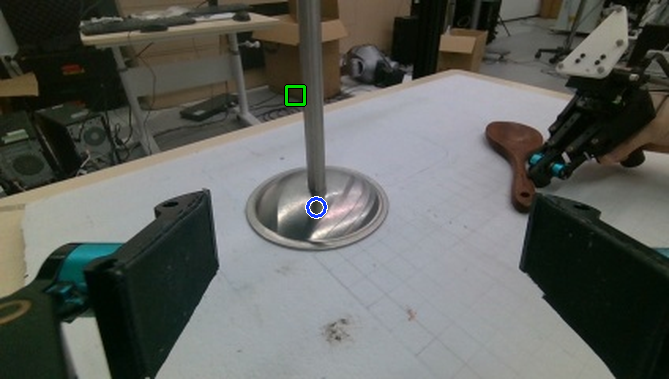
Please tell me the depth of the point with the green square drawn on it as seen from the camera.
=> ~243 centimeters
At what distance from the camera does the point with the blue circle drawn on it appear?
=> ~35 centimeters
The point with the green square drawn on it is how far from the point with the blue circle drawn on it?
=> ~220 centimeters
